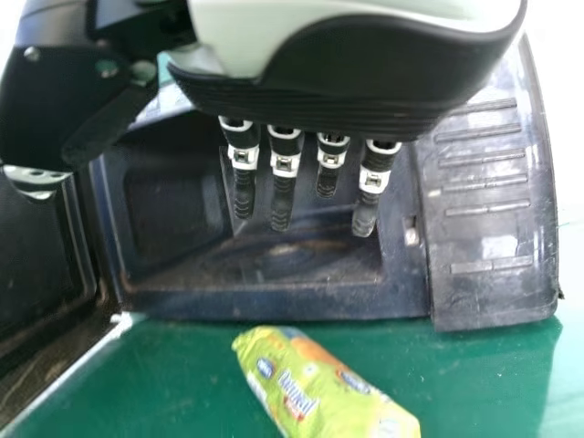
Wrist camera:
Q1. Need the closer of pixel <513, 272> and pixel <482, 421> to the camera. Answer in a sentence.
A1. It's pixel <482, 421>.

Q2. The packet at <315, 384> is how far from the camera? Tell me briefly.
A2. Maybe 148 mm.

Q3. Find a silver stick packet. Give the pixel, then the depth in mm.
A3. I can't see the silver stick packet here.

